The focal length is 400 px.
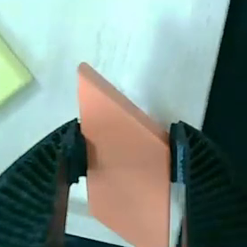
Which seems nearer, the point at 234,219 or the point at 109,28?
the point at 234,219

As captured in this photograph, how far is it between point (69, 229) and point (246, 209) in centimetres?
9.5

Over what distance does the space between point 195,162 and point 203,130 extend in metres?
0.039

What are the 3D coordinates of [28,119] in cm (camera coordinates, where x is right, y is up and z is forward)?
(-3.6, 0.2, 15.6)

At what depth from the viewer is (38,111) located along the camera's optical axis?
15.4 centimetres

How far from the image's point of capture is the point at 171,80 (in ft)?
0.462

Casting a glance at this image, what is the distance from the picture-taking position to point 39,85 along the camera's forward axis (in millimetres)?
150

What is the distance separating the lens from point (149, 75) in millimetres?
142

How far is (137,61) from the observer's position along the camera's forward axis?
14.0cm

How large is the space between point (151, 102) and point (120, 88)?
0.012 meters

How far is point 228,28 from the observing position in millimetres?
132

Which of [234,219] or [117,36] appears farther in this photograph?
[117,36]

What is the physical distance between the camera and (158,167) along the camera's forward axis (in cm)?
13.2

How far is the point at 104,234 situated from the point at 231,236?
0.292 feet

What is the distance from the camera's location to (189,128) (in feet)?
0.409

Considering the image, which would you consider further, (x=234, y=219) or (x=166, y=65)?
(x=166, y=65)

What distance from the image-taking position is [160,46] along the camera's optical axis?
0.449ft

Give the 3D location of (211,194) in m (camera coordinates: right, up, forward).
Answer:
(0.021, -0.017, 0.099)

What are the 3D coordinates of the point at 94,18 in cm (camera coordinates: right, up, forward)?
(-1.0, 3.6, 13.6)

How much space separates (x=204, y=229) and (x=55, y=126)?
0.269 feet
